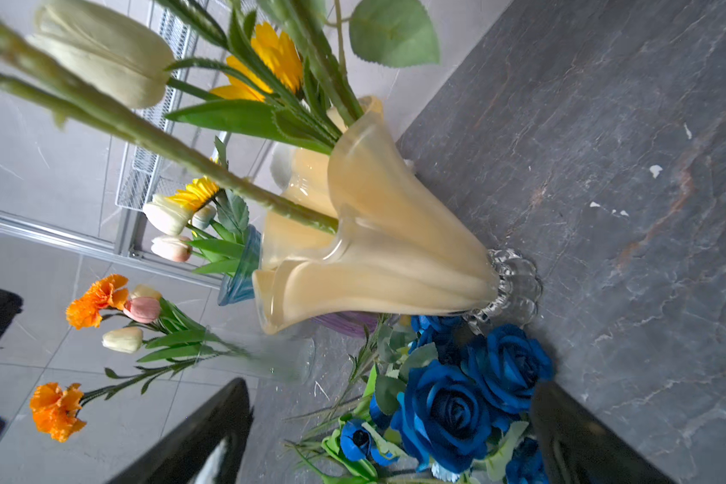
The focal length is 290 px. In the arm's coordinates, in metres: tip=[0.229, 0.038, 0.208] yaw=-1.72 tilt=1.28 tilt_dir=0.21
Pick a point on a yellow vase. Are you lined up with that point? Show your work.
Yellow vase: at (404, 261)
Going straight down, the gripper lands at: (619, 428)
Error right in the image ≈ -0.033 m
Error up in the image ≈ 0.074 m
Image right, in the arm's axes = (cos(yaw), sin(yaw)) = (cos(-1.72), sin(-1.72)) = (-0.149, -0.989)
Image up, in the arm's axes = (-sin(yaw), cos(yaw)) = (0.989, -0.149)
Move = error right · image right + error up · image up = -0.033 · (-0.149, -0.989) + 0.074 · (0.989, -0.149) = (0.078, 0.022) m
Goal = tip + move = (0.229, 0.038) + (0.078, 0.022) = (0.307, 0.060) m
Distance to move = √(0.078² + 0.022²) = 0.081 m
Lined up (within 0.02 m)? 0.081 ≥ 0.02, so no
